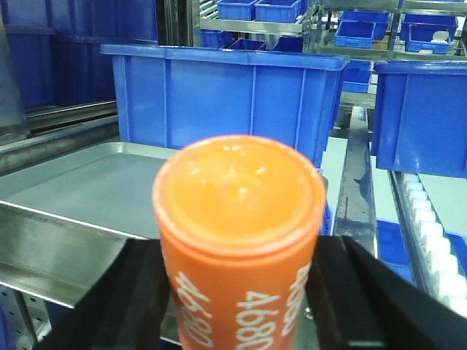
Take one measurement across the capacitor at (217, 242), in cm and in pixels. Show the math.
Actual span ~ 3.8 cm
Endpoints: (160, 242), (316, 242)
Span in the image = 316 - 160 = 156 px
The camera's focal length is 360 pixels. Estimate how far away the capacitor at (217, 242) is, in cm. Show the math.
Depth = focal length * actual span / span in the image = 360 * 3.8 / 156 = 8.8 cm
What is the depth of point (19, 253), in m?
0.357
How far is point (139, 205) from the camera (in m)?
0.400
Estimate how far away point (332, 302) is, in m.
0.085
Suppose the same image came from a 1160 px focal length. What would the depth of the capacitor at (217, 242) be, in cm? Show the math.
Depth = focal length * actual span / span in the image = 1160 * 3.8 / 156 = 28.3 cm
